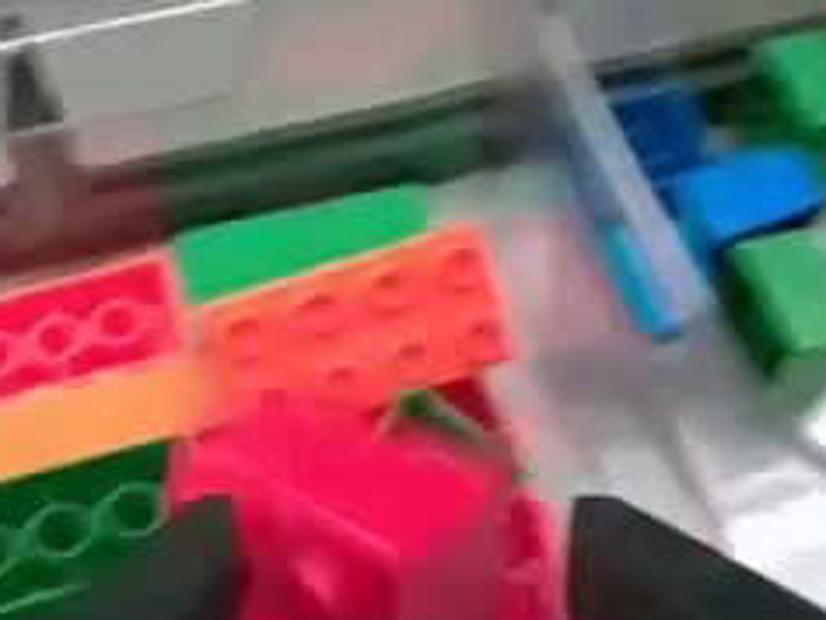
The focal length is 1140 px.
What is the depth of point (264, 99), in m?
0.332
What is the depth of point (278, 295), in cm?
24.9
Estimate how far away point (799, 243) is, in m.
0.269
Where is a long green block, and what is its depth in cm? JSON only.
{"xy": [246, 253], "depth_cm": 27.0}
